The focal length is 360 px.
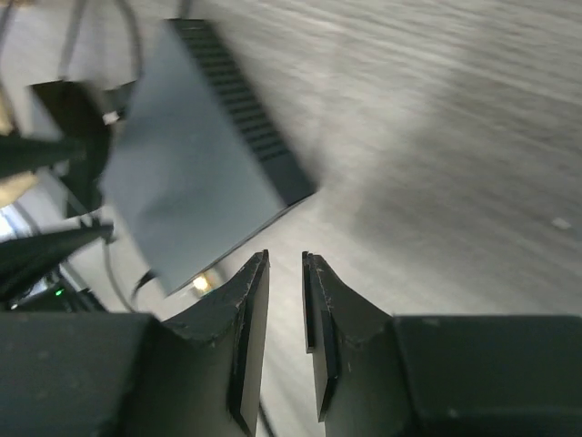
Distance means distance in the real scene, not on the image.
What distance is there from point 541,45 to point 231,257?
190 mm

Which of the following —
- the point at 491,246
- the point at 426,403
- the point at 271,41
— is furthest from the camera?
the point at 271,41

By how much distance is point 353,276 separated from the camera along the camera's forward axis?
17.2 cm

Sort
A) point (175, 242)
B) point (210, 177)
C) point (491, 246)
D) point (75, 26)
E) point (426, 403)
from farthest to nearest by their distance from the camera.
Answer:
point (75, 26)
point (175, 242)
point (210, 177)
point (491, 246)
point (426, 403)

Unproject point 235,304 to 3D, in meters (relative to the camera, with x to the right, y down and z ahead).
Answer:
(-0.014, 0.022, 0.089)

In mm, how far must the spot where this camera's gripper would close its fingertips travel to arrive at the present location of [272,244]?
54

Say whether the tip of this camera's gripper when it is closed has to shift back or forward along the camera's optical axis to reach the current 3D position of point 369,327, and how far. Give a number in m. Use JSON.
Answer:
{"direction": "back", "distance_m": 0.077}

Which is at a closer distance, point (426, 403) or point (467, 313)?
point (426, 403)

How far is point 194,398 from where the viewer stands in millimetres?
54

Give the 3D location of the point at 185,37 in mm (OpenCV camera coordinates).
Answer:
(-49, -82, 161)

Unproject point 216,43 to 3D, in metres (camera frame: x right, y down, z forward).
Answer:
(-0.036, -0.084, 0.170)

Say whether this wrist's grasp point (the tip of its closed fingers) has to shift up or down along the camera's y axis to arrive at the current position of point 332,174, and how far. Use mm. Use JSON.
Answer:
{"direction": "up", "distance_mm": 37}

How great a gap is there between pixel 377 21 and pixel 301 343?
17.6cm

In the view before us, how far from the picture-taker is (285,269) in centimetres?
20.3

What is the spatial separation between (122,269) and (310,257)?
0.303 meters

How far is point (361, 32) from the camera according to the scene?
0.421ft

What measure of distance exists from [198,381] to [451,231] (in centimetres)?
11.0

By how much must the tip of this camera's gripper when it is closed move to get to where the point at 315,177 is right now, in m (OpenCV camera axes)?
(0.013, -0.037, 0.017)

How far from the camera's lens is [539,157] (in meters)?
0.107

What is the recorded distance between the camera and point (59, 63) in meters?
0.297

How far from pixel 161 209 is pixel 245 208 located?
77mm

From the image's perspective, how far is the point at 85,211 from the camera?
0.323 meters

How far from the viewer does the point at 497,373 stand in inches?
1.22

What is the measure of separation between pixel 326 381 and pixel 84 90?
1.009ft

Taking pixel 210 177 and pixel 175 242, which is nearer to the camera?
pixel 210 177

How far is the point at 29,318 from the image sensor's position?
0.112 ft
